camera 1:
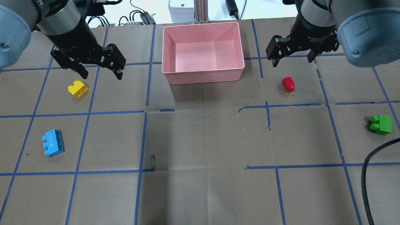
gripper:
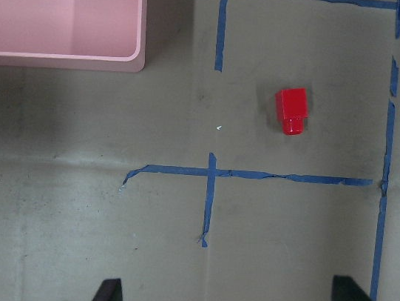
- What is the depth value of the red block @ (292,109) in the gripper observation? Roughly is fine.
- 429 mm.
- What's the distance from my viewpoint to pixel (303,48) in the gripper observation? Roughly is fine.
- 461 mm.
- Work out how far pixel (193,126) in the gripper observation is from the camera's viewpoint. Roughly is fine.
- 459 mm.
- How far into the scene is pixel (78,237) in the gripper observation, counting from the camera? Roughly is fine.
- 457 mm.
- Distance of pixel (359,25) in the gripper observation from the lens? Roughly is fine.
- 462 mm.
